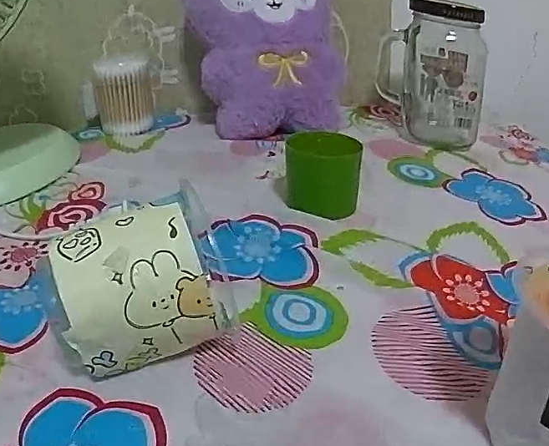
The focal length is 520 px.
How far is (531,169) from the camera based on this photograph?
0.467 m

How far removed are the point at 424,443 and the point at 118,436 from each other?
125 millimetres

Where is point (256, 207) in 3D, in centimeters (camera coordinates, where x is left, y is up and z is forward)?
(1.2, 1.1, 35.6)

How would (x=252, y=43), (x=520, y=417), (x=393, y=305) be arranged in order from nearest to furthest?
(x=520, y=417), (x=393, y=305), (x=252, y=43)

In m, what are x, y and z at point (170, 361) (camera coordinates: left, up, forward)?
(0.047, -0.062, 0.223)

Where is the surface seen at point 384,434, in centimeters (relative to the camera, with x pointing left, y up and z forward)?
(-4.7, -8.2, 19.2)

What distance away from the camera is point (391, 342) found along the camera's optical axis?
0.241 metres

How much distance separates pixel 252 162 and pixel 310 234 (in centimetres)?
12.4

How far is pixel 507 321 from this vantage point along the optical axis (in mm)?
261

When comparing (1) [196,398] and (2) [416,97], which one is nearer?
(1) [196,398]

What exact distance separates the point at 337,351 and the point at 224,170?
0.705 ft

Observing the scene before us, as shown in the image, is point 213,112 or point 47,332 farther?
point 213,112

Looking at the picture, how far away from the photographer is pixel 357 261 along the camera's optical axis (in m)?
0.301

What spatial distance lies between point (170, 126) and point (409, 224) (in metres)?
0.275

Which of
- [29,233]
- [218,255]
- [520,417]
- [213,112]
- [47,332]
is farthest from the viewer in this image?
[213,112]

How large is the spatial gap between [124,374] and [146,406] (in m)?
0.023

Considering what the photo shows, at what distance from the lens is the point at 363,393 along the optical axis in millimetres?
211

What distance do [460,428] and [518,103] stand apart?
588 millimetres

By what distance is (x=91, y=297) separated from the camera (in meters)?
0.186

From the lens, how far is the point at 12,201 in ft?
1.222

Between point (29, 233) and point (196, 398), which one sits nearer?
point (196, 398)

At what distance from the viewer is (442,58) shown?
444mm

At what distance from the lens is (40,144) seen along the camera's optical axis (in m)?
0.421
